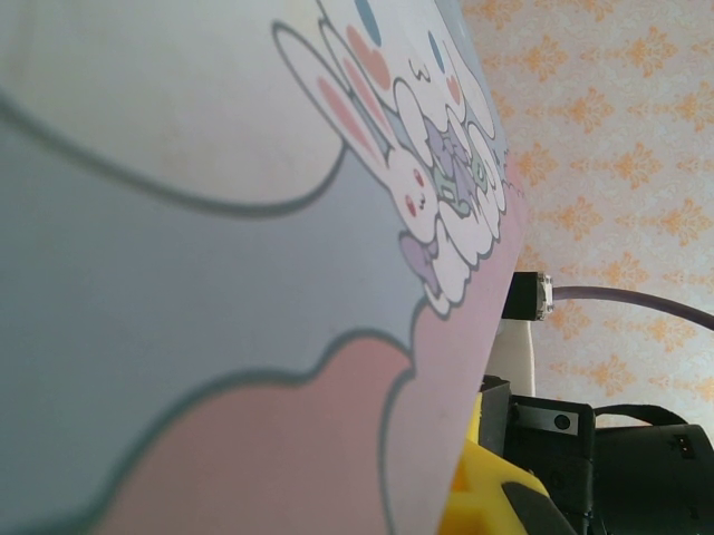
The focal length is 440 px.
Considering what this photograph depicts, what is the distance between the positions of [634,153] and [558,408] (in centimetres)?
51.9

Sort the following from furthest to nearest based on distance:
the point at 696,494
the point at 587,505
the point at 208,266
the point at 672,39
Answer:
the point at 672,39 > the point at 696,494 > the point at 587,505 > the point at 208,266

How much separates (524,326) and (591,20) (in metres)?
0.555

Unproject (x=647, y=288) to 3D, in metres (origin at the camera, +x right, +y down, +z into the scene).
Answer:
(0.390, 0.026, 0.573)

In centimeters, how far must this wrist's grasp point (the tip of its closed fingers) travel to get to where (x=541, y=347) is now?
59.5

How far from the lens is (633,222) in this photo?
22.53 inches

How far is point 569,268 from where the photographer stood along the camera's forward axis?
0.600 meters

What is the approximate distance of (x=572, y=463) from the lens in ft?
0.553

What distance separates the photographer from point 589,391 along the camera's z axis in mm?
606

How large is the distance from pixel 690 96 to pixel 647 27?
0.336 ft

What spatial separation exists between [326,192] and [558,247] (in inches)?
24.02

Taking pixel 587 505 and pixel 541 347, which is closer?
pixel 587 505

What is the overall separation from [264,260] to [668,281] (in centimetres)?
66.5

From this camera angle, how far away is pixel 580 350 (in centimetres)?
60.4

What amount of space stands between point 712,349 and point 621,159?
0.269 m

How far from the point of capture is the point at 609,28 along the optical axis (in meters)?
0.562

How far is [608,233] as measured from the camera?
582mm

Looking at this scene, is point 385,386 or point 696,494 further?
point 696,494

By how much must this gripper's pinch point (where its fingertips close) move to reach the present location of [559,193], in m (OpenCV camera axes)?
(0.283, -0.138, 0.504)

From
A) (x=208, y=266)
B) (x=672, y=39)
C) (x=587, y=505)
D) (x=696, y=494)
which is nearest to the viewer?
(x=208, y=266)

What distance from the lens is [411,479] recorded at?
61 millimetres

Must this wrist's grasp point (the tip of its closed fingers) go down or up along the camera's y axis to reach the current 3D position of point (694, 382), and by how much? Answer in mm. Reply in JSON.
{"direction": "down", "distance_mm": 115}

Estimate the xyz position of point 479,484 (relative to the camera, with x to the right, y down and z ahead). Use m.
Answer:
(0.018, 0.031, 0.062)

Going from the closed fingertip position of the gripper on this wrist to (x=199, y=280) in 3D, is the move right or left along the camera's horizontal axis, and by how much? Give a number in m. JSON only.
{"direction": "left", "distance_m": 0.017}

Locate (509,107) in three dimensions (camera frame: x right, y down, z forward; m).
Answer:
(0.220, -0.225, 0.610)

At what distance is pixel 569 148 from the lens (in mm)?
589
